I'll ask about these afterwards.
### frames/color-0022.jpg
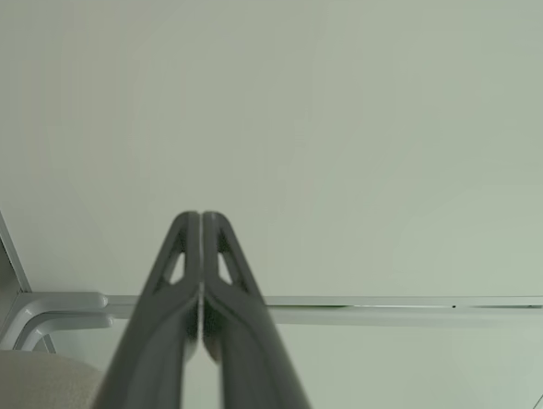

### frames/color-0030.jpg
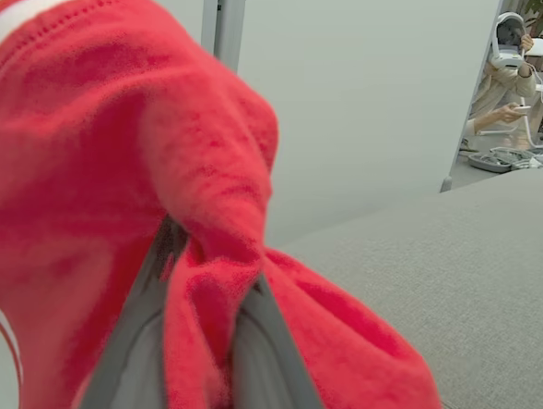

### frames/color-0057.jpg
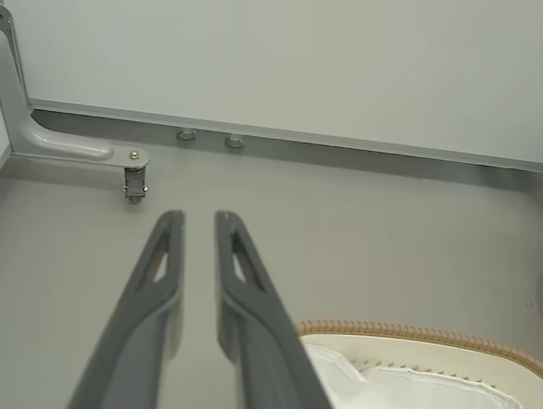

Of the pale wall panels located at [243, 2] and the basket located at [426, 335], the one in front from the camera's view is the basket.
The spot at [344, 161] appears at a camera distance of 34.9 inches.
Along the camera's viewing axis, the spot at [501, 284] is 29.0 inches out.
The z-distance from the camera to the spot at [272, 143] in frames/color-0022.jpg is 26.9 inches.
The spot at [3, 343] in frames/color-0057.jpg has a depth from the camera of 19.2 inches.
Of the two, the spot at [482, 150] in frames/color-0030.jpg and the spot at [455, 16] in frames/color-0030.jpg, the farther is the spot at [482, 150] in frames/color-0030.jpg.
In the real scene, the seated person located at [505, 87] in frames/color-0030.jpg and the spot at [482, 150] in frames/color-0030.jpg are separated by 15.5 inches, point to point.
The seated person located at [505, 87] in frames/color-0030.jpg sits 97.8 inches from the camera.
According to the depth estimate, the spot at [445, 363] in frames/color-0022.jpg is 37.6 inches from the camera.
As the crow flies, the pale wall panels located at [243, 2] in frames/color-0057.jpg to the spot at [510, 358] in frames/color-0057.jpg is 20.7 inches.
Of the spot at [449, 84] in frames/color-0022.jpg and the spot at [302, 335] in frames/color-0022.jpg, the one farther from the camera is the spot at [302, 335] in frames/color-0022.jpg.
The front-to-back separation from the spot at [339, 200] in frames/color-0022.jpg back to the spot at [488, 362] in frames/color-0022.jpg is 8.4 inches.
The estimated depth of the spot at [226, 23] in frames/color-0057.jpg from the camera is 25.5 inches.
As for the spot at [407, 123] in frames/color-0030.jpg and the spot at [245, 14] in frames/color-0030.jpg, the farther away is the spot at [407, 123] in frames/color-0030.jpg.
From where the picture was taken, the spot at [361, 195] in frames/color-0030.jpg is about 48.1 inches away.
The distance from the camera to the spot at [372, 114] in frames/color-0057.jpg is 30.4 inches.
